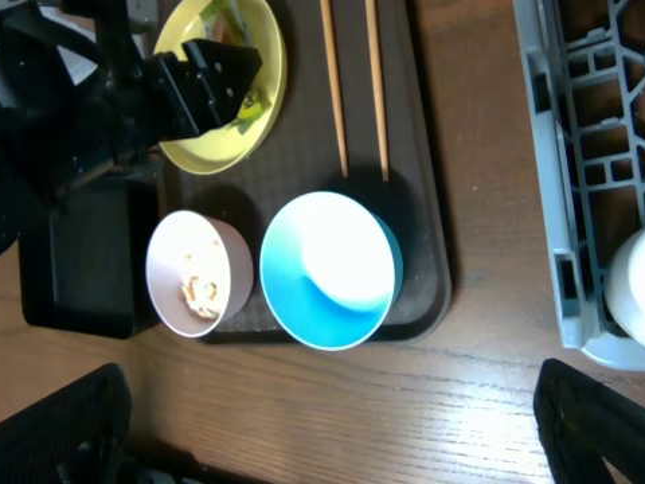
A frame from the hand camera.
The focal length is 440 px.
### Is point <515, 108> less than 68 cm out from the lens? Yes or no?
yes

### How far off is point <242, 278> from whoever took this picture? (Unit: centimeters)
40.9 cm from the camera.

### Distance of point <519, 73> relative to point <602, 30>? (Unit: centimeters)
The distance is about 5.4 cm.

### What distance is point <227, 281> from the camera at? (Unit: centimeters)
Somewhere near 39.3 cm.

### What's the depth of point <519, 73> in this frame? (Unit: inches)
Approximately 11.6 in.

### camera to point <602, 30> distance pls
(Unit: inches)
Depth: 9.8 in.

